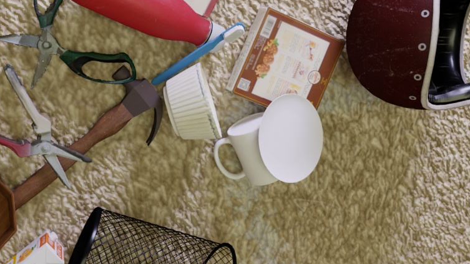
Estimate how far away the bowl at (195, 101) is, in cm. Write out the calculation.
Edge pixels: (192, 65), (214, 139)
True size: about 11.4 cm
Apparent size = sqrt((214 - 192)^2 + (139 - 65)^2) = 77 px
Focal length: about 570 px
Distance = focal length * true size / apparent size = 570 * 11.4 / 77 = 84.4 cm
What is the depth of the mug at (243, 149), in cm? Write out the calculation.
Edge pixels: (248, 115), (263, 185)
True size: about 11.2 cm
Apparent size = sqrt((263 - 248)^2 + (185 - 115)^2) = 72 px
Distance = focal length * true size / apparent size = 570 * 11.2 / 72 = 88.7 cm
